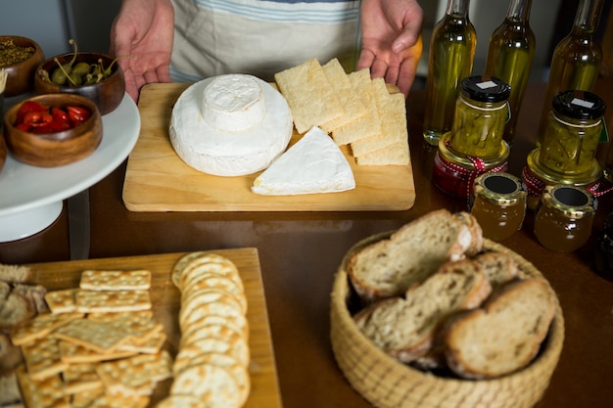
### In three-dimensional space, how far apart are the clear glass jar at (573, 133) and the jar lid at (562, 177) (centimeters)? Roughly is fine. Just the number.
5

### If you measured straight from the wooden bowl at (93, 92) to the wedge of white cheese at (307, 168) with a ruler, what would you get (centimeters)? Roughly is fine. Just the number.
25

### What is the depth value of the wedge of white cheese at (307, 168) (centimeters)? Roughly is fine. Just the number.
113

